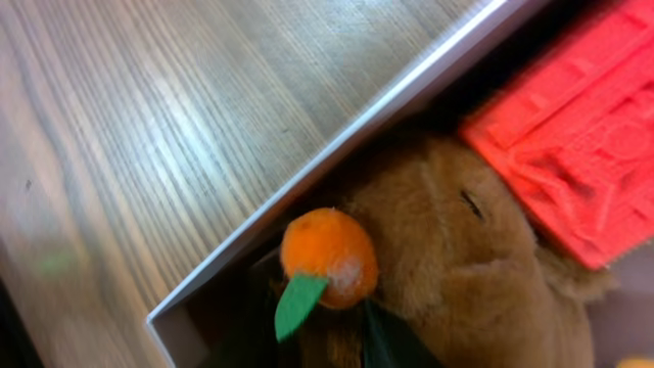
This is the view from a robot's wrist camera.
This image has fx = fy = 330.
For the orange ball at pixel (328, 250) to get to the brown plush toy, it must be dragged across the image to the right.
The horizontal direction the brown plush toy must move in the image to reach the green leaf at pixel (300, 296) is left.
